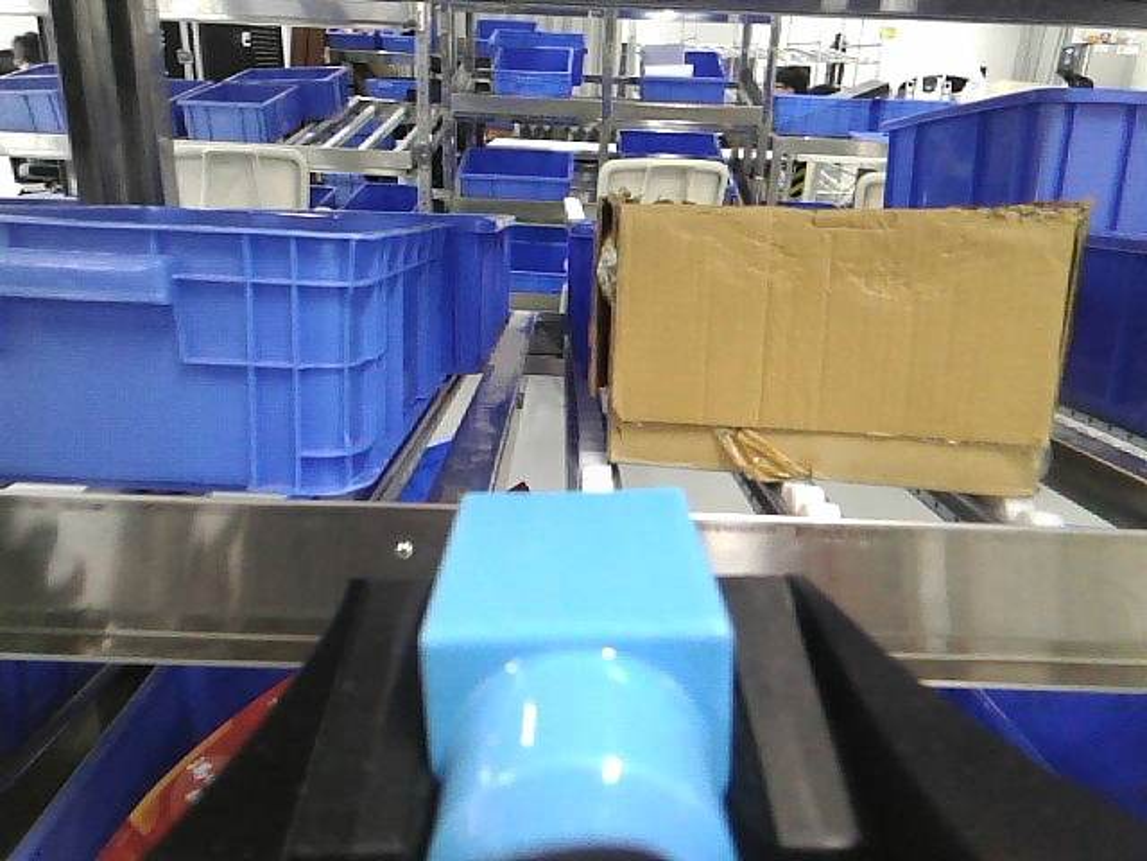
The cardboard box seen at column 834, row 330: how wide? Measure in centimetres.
It's about 18.5 cm across.
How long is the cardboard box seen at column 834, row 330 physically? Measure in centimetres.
close to 33.9 cm
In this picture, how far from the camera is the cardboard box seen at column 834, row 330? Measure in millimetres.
Looks like 593 mm.
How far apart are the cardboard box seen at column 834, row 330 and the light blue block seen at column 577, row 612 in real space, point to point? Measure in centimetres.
I get 54.1 cm.
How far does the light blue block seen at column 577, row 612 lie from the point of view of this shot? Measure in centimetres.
8.6 cm, roughly.
